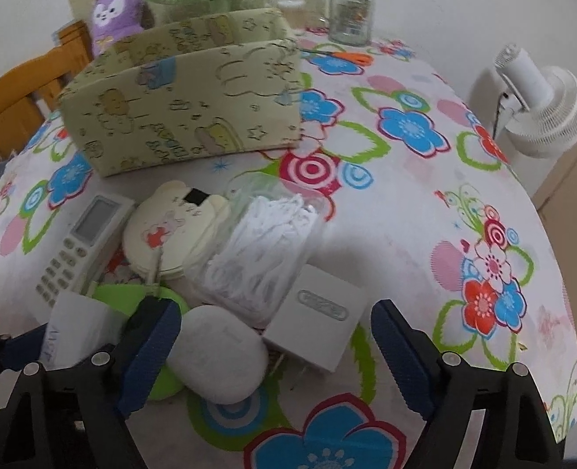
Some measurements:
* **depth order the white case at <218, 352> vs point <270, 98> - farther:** Point <270, 98>
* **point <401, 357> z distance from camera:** 82mm
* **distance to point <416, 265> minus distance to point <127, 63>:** -65mm
